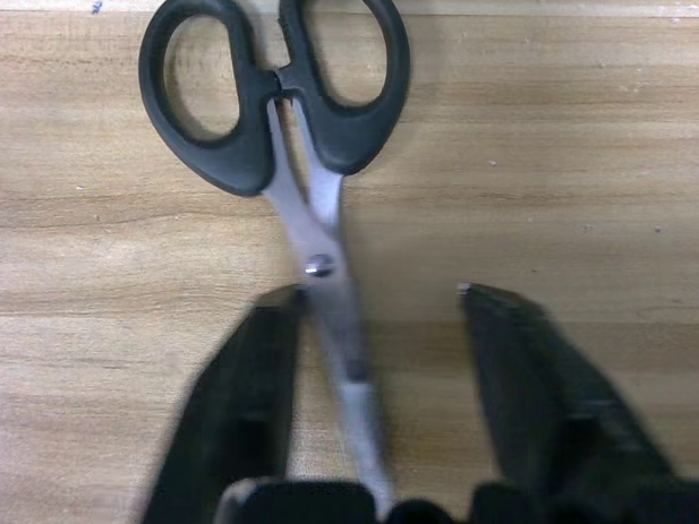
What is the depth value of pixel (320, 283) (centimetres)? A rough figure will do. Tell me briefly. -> The camera's distance to pixel (320, 283) comes out to 11cm.
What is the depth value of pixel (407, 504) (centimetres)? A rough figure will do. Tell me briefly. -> The camera's distance to pixel (407, 504) comes out to 6cm.
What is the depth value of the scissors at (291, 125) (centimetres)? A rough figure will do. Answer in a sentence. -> The camera's distance to the scissors at (291, 125) comes out to 11cm.
